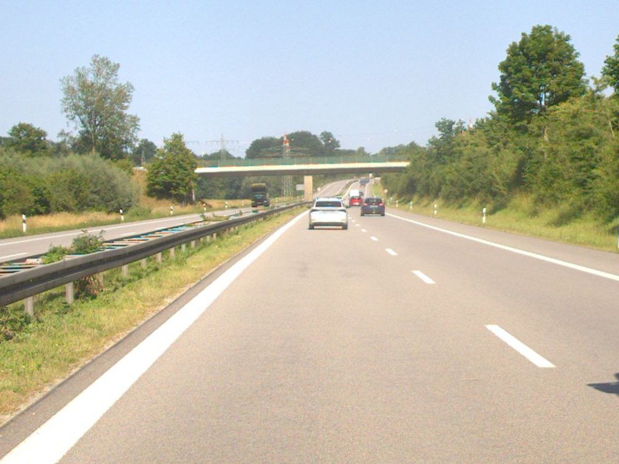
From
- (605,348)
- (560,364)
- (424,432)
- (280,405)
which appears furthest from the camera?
(605,348)

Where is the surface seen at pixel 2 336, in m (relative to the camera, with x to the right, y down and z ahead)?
(-3.02, 1.02, 20.35)

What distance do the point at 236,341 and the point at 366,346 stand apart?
152 centimetres

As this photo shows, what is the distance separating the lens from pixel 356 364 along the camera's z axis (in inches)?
723

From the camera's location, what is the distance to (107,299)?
26568mm

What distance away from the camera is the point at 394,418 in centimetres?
1391

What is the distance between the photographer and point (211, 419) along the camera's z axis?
13783mm

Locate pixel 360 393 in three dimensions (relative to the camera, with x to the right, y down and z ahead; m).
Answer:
(0.39, 1.22, 15.59)

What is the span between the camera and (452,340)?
69.3 ft

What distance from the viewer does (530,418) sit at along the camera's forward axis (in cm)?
1396

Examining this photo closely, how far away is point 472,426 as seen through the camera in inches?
530

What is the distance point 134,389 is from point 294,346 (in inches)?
170

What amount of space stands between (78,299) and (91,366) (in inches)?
337

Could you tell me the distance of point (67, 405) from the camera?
48.3 feet

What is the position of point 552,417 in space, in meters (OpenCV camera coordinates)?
(1.66, 1.26, 14.05)

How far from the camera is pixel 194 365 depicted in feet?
59.5

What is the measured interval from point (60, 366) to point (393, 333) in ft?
19.3

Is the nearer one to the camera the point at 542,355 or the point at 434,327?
the point at 542,355

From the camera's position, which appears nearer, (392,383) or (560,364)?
(392,383)

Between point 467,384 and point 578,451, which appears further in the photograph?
point 467,384

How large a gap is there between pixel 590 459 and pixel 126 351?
8.51 metres

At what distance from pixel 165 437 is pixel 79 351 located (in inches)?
258

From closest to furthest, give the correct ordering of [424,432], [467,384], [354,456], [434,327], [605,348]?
1. [354,456]
2. [424,432]
3. [467,384]
4. [605,348]
5. [434,327]
